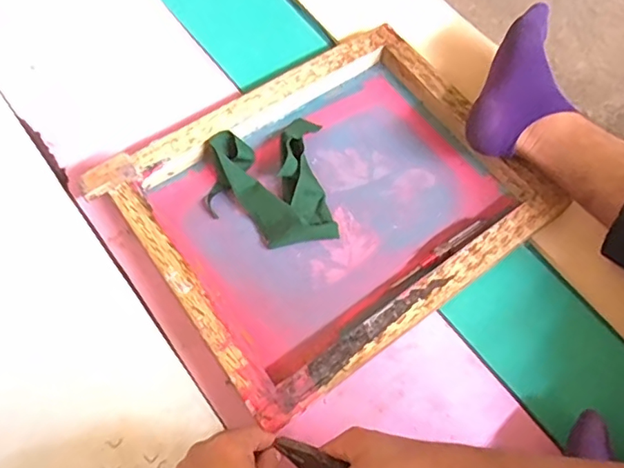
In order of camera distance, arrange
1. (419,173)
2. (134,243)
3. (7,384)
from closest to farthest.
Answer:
(7,384)
(134,243)
(419,173)

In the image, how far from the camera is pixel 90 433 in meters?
0.564

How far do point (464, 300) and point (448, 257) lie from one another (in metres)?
0.056

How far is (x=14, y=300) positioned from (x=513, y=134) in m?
0.625

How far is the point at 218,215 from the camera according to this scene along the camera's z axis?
0.675 meters

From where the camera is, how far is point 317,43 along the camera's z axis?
79.8 cm

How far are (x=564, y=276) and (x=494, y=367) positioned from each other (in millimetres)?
152

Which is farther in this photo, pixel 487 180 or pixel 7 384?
pixel 487 180

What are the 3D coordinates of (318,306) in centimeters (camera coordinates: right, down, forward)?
(0.8, 8.5, 64.3)

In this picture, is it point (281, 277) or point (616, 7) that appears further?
point (616, 7)

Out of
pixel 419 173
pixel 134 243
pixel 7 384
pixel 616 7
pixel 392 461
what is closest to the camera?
pixel 392 461

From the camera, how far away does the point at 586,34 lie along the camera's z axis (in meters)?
0.848

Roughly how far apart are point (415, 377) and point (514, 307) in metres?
0.148

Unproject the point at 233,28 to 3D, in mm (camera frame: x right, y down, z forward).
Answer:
(-116, -305, 807)

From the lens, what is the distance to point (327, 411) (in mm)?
584

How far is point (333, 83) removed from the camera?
0.760 metres

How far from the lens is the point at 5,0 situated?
0.792 metres

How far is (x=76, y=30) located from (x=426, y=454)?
0.735 meters

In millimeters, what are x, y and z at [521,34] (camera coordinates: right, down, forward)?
(265, -252, 689)

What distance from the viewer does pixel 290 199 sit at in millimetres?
674

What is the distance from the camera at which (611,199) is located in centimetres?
59.3

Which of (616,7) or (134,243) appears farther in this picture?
(616,7)

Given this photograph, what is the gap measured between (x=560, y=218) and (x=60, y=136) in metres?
0.646
